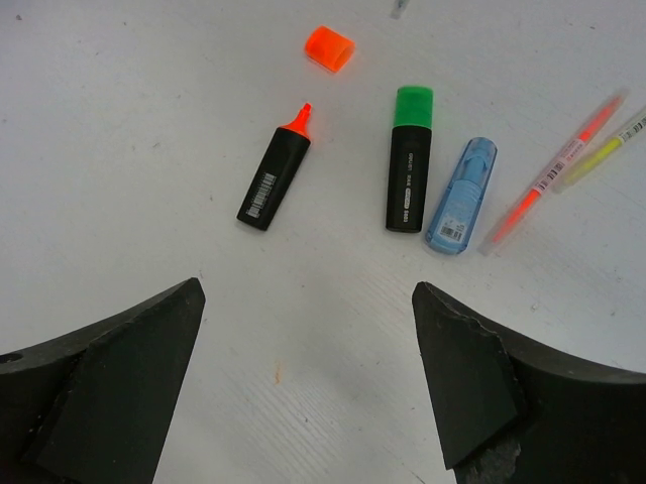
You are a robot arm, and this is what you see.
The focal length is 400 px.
Teleop here, how wide is the green cap so I can set the jaws? (Unit: inches)
Answer: 1
How far away from the viewer does the yellow pen at x=629, y=131 sit? (Unit: inches)
Answer: 10
